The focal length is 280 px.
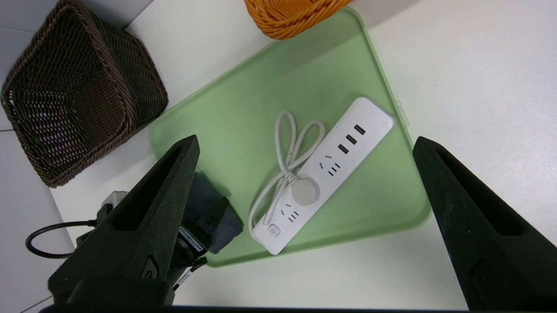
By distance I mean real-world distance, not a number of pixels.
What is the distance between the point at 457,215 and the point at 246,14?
372 mm

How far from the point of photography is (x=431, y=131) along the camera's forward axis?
0.303 meters

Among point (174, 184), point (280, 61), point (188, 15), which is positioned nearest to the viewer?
point (174, 184)

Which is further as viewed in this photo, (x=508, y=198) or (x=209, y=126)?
(x=209, y=126)

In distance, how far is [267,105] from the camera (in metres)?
0.382

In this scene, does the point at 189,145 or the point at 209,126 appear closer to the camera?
the point at 189,145

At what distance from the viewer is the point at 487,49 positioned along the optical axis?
0.885 feet

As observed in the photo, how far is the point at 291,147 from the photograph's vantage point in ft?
1.190

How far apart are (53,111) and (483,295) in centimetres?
68.5

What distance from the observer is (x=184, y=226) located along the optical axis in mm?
339

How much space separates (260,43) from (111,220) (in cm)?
34.2

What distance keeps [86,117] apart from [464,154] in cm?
62.9

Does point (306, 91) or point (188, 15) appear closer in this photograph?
point (306, 91)

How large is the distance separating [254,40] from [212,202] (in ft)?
0.784

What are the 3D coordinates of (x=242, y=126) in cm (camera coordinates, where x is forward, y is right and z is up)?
(40.7, -5.6, 4.6)

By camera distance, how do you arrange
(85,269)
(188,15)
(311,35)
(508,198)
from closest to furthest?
(85,269)
(508,198)
(311,35)
(188,15)

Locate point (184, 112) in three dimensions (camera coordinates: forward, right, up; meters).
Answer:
(0.450, -0.154, 0.074)

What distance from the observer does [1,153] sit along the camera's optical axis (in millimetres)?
648

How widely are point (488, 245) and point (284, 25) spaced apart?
0.809 feet

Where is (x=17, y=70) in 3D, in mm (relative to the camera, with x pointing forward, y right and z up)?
(450, -423, 141)

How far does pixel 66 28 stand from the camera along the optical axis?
0.398 meters

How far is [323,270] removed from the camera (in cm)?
39.1

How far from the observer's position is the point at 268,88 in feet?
1.239
